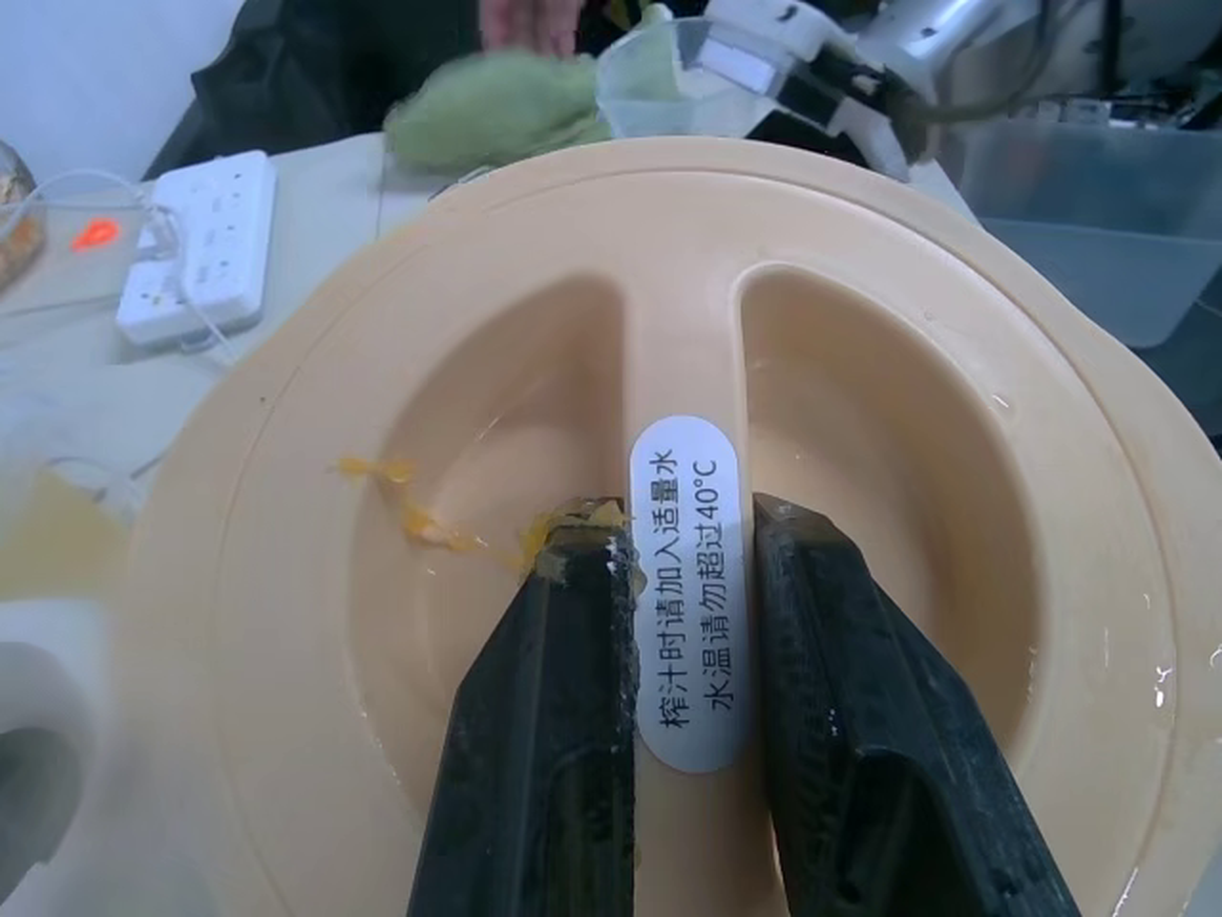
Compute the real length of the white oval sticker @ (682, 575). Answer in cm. The maximum extent of the white oval sticker @ (682, 575) is roughly 4.2 centimetres.
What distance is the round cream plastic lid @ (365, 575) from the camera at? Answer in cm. The round cream plastic lid @ (365, 575) appears at a camera distance of 10.0 centimetres.
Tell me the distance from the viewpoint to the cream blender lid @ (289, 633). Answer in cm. The estimated depth of the cream blender lid @ (289, 633) from the camera is 9.5 centimetres.
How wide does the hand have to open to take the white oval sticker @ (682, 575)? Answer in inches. The real width of the white oval sticker @ (682, 575) is roughly 0.5 inches.
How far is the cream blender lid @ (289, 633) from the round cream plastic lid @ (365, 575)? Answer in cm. Measured in 3D, the distance from the cream blender lid @ (289, 633) to the round cream plastic lid @ (365, 575) is 1.2 centimetres.
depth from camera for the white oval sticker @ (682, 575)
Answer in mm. The range from the camera to the white oval sticker @ (682, 575) is 87 millimetres.
